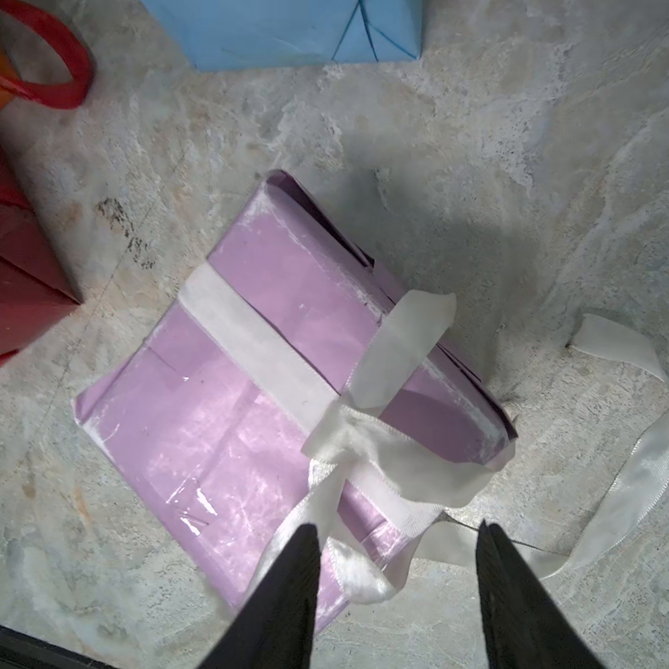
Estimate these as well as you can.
how much to move the arm left or right and up or down so it lines up with the light blue box located at 229,33
[cm] A rough figure will do.
Answer:
left by 9, up by 13
How far the fingers are from the lilac gift box located at 203,444? [cm] A rough figure will do. Leave out the unit.
Answer:
10
Along the tool's pointing axis, how far past the tip is the silvery white ribbon bow? [cm] A rough figure will do. Leave out the unit.
Answer:
3
Along the viewing direction, how far away is the light blue box located at 229,33? [cm] A rough figure will do. Leave out the unit.
Answer:
20
